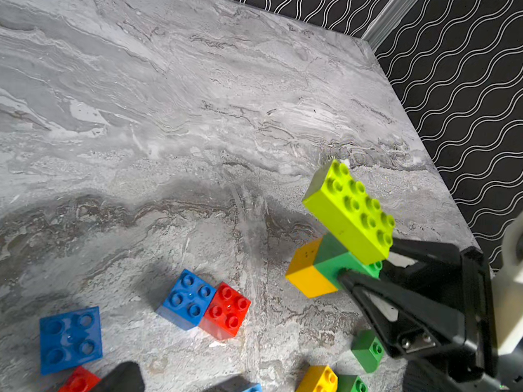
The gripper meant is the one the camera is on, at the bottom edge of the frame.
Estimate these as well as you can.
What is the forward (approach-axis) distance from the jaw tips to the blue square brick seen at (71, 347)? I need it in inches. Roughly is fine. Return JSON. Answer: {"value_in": 2}
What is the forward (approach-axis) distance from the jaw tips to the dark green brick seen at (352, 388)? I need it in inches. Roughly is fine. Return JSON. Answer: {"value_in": 4}
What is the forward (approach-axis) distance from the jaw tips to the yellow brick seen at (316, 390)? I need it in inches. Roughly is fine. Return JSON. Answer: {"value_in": 4}
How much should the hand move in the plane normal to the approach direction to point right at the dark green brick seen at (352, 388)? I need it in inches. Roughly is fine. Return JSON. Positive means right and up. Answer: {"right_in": 3, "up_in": -7}
